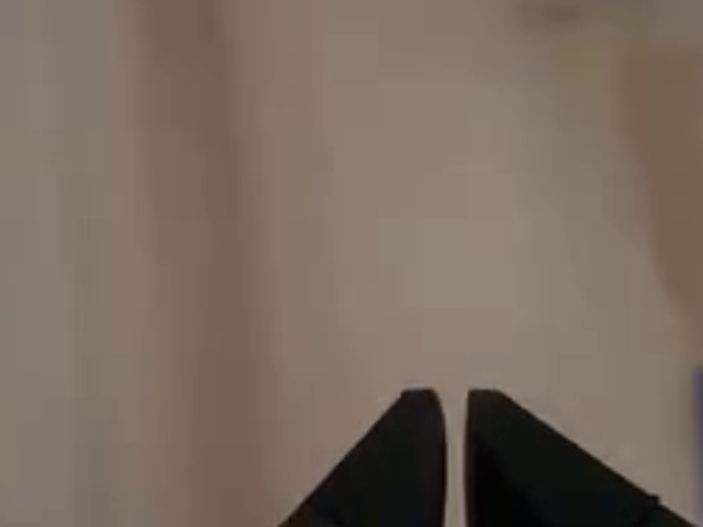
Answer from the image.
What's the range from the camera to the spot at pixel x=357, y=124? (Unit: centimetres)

26.6

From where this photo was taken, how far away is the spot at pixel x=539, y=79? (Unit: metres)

0.264

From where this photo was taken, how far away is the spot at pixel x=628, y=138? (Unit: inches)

10.1

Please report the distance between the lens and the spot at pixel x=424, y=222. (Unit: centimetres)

25.7

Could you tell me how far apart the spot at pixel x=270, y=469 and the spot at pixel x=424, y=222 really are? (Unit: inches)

3.2

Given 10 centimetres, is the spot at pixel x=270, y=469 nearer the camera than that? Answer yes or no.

No.

